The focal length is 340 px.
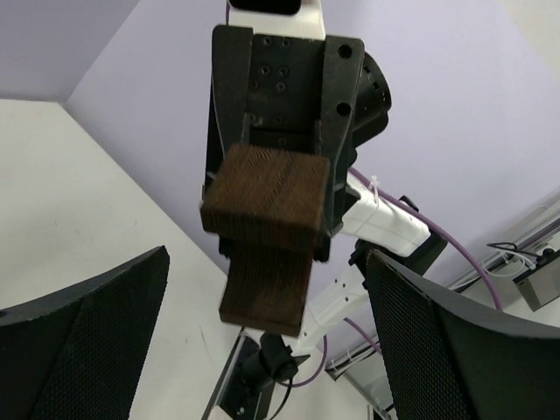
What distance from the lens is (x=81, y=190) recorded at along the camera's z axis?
691 mm

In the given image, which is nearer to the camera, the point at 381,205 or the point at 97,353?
the point at 97,353

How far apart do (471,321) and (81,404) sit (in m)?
0.10

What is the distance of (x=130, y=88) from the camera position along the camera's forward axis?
0.84m

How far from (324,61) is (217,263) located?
2.639 feet

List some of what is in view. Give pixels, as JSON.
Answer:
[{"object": "block", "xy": [267, 227]}]

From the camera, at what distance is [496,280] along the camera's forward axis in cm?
91.3

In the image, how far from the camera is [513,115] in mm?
787

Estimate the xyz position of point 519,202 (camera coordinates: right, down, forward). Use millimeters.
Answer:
(597, -24, 840)

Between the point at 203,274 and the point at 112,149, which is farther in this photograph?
the point at 112,149

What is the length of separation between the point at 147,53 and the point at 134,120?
6.43 inches

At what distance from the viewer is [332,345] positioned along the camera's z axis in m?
0.97

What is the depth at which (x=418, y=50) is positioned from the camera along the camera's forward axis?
0.77 metres

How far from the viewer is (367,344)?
0.96 m

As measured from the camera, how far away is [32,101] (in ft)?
2.50

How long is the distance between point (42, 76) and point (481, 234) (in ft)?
3.62

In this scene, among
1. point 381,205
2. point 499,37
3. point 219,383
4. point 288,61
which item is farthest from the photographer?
point 499,37

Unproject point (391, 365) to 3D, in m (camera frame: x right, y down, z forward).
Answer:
(0.037, 0.050, 0.112)
